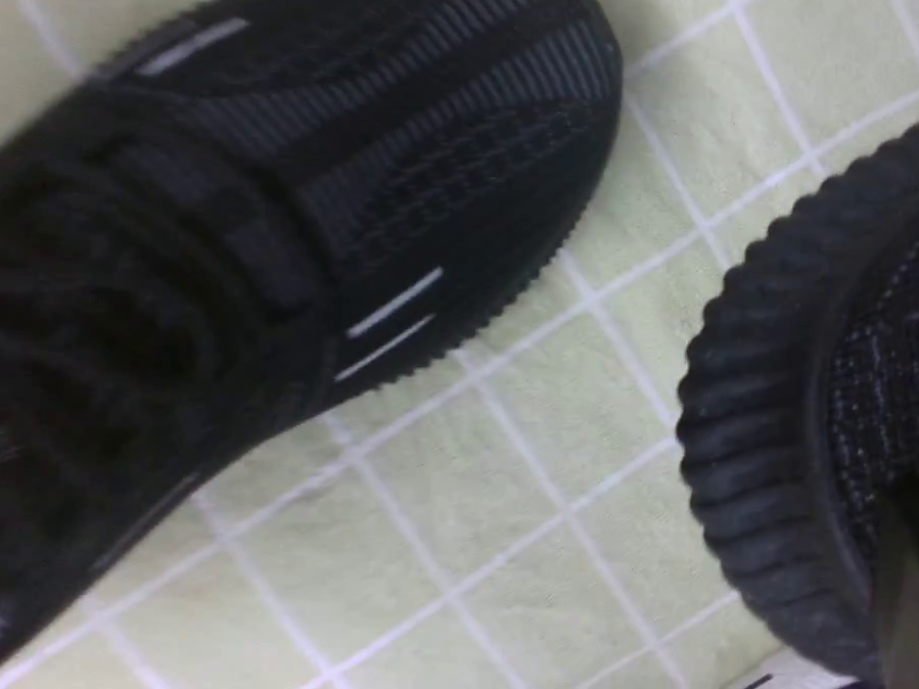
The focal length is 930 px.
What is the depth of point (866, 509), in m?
0.113
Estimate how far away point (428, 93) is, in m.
0.197
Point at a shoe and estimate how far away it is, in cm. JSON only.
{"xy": [273, 212], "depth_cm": 18.1}
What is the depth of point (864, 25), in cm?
27.6
